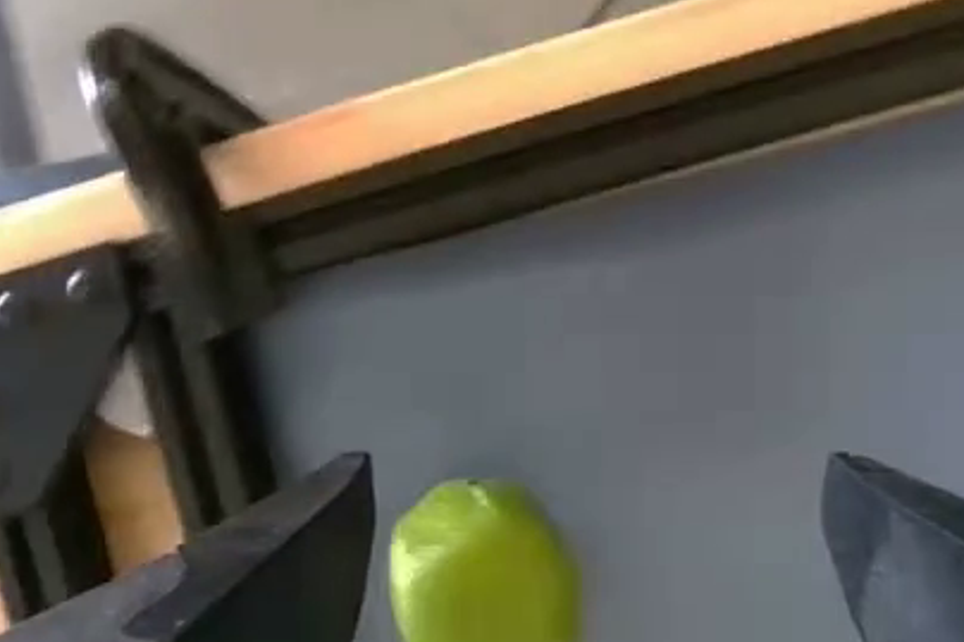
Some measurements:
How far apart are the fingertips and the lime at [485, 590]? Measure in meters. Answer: 0.075 meters
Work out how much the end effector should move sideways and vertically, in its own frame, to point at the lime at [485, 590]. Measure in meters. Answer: left: 0.021 meters; down: 0.054 meters
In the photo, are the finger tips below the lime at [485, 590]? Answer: no
